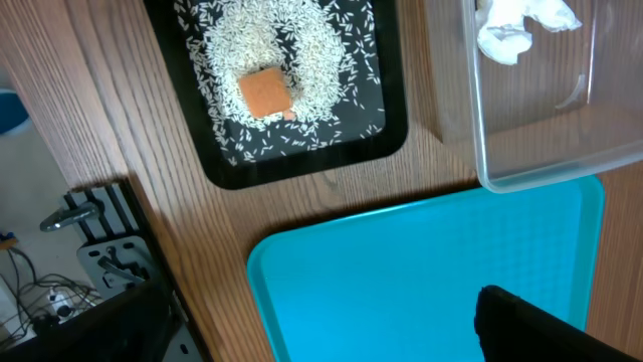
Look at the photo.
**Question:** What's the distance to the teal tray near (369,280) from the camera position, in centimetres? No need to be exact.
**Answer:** about 39 cm

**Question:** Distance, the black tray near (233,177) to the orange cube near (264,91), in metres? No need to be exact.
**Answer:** about 0.09 m

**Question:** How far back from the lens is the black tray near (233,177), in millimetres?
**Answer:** about 323 mm

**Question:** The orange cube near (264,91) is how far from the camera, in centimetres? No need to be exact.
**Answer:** about 28 cm

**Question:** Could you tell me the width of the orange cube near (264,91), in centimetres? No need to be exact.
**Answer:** about 4 cm

